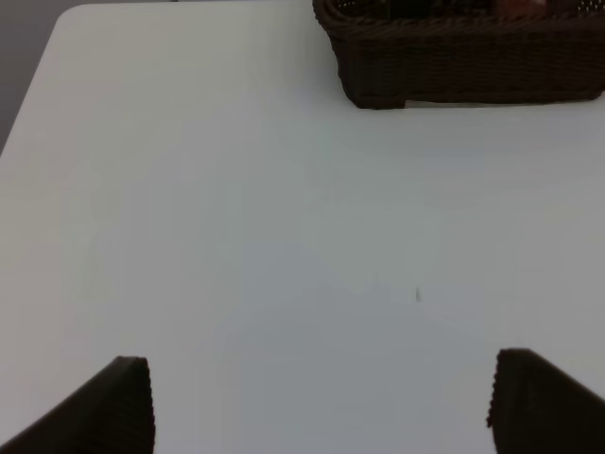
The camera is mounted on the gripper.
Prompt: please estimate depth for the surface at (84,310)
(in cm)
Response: 40.6

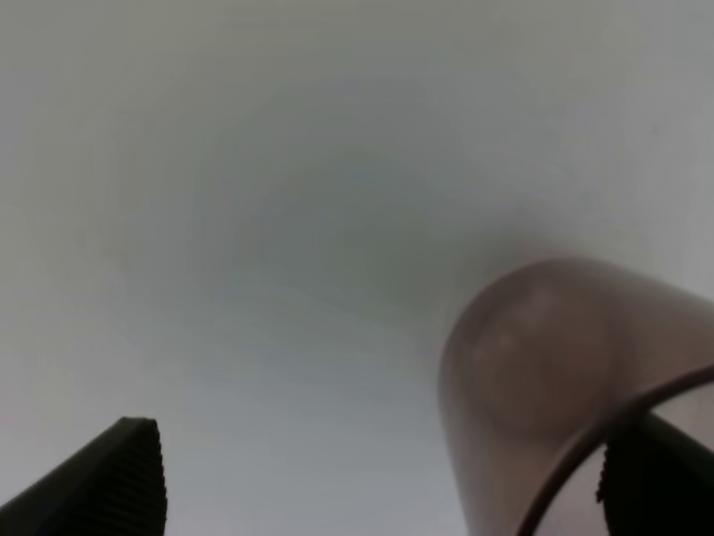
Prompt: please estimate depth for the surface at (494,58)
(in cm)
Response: 17.7

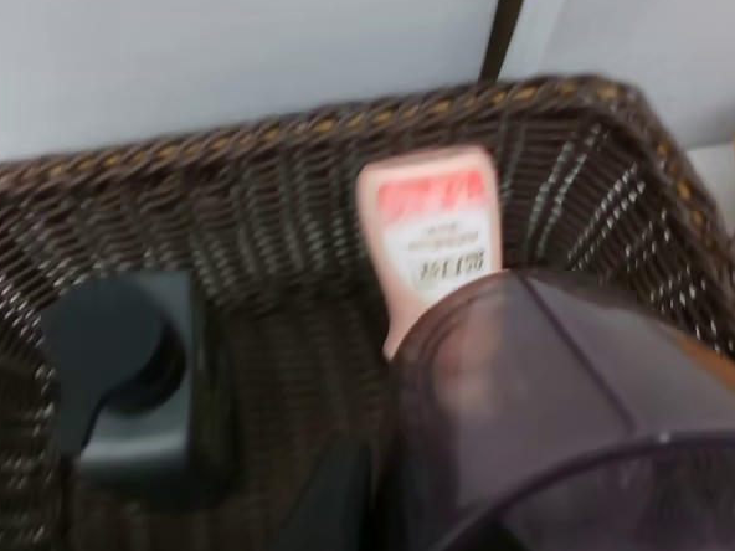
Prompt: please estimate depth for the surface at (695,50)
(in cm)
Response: 36.0

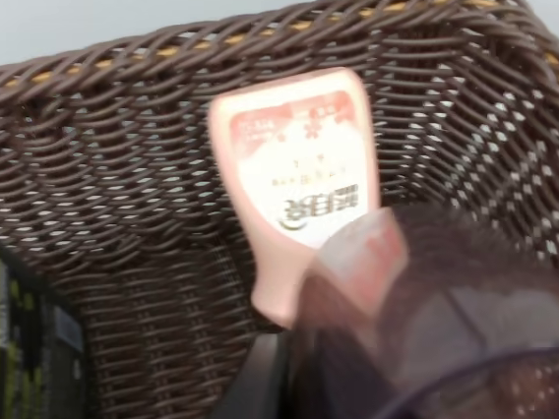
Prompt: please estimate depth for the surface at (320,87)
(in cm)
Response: 20.2

